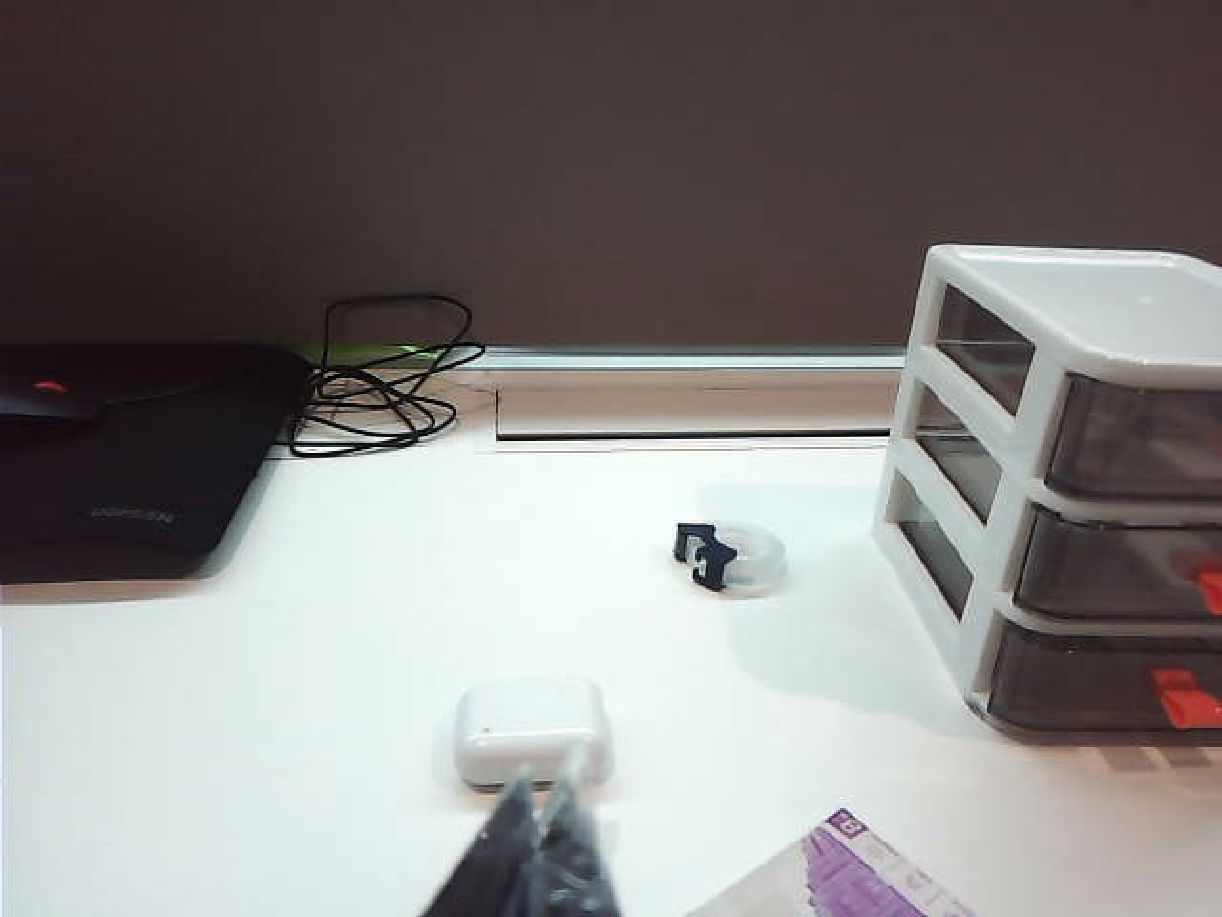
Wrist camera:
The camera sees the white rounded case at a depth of 303 mm.
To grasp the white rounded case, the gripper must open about 38 mm.
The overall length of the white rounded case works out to 54 mm.
